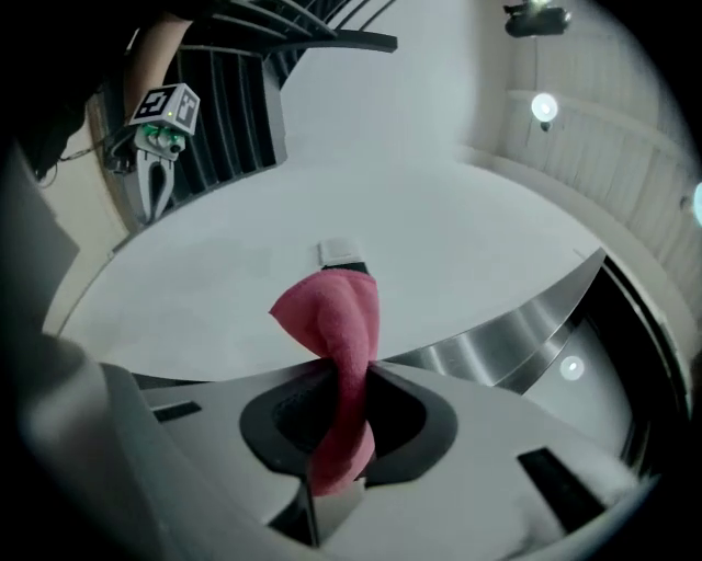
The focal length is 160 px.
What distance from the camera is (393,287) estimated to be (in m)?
0.281

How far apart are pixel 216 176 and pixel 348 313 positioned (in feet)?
5.472

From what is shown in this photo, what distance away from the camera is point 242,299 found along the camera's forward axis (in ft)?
0.864

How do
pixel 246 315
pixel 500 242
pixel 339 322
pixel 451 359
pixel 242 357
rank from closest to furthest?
pixel 339 322, pixel 451 359, pixel 242 357, pixel 246 315, pixel 500 242

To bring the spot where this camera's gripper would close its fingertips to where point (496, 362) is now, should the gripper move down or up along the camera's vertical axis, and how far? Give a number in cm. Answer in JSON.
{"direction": "down", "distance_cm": 4.8}

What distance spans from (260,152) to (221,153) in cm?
47.2

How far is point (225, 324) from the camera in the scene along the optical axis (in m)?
0.225

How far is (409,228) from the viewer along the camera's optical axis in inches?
16.97

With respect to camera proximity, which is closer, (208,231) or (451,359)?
(451,359)

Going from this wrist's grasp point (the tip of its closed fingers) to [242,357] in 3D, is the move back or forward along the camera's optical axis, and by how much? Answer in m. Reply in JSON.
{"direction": "forward", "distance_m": 0.083}

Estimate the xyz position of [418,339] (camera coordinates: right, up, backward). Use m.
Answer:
(0.091, -0.089, -0.211)

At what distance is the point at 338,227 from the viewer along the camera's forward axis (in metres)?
0.438

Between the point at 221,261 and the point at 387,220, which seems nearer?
the point at 221,261

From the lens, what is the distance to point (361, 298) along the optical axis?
0.108 metres

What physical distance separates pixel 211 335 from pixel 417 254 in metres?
0.419

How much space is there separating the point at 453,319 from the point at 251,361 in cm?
30.0

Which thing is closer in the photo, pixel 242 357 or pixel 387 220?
pixel 242 357

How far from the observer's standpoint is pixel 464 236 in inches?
16.11

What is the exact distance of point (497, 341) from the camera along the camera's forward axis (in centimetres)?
16.0

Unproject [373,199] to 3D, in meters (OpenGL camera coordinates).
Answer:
(0.079, 0.282, -0.586)

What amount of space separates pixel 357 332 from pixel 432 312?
0.191 m

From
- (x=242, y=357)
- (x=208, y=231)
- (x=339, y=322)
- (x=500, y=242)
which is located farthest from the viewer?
(x=208, y=231)

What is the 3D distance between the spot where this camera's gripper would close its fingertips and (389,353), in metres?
0.117

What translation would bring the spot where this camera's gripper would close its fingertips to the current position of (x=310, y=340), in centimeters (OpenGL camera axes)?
(-2.3, 0.6, -0.6)

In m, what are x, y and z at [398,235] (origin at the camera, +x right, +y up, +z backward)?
(0.119, 0.103, -0.408)

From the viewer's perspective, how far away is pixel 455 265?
32.1 cm

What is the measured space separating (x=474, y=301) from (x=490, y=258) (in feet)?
0.595
